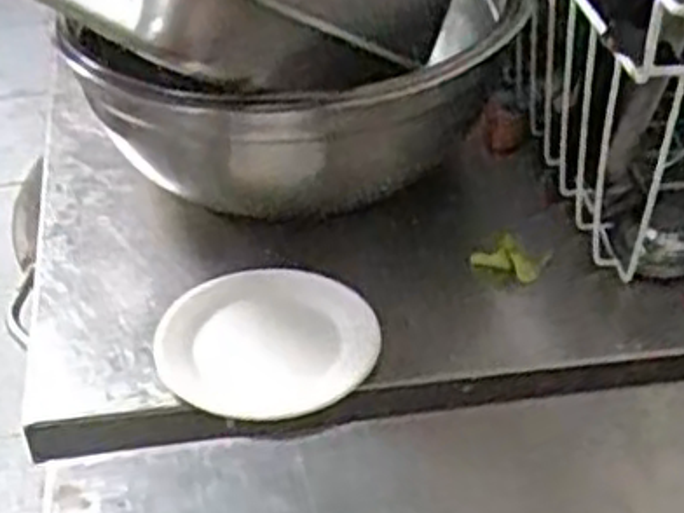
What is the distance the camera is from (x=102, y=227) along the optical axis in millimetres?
884

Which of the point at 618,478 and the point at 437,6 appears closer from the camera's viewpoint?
the point at 618,478

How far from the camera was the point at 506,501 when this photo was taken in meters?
0.659

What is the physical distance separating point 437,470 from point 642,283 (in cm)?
26.3

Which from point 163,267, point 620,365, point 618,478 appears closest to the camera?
point 618,478

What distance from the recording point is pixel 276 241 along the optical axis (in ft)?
2.982

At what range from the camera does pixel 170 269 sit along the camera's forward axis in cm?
83.5

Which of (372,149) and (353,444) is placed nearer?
(353,444)

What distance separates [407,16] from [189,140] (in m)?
0.203

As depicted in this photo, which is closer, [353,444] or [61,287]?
[353,444]

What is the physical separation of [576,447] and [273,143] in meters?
0.291

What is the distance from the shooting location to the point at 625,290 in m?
0.846

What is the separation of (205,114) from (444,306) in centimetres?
23.7

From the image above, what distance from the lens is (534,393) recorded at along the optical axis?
733 millimetres

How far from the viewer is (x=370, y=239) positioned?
0.951 m

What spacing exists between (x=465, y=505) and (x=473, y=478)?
2.2cm

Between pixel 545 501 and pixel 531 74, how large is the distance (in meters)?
0.429

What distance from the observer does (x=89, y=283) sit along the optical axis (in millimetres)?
838

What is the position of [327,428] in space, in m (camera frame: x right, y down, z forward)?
(-0.010, 0.109, 0.702)

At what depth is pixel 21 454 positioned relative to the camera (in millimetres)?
1753

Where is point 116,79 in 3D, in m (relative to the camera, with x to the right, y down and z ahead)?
(-0.157, -0.123, 0.775)

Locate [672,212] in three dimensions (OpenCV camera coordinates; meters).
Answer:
(0.243, -0.032, 0.846)

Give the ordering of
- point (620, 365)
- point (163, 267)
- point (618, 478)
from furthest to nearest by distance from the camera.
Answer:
point (163, 267)
point (620, 365)
point (618, 478)
